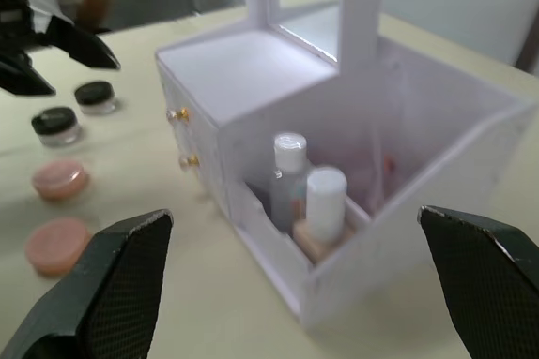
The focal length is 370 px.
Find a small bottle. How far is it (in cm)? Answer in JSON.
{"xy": [323, 231], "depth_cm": 23.0}
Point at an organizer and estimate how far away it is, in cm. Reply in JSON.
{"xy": [241, 88], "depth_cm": 29.7}
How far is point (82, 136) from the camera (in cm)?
47.5
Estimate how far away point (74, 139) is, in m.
0.471
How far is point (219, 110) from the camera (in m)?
0.276
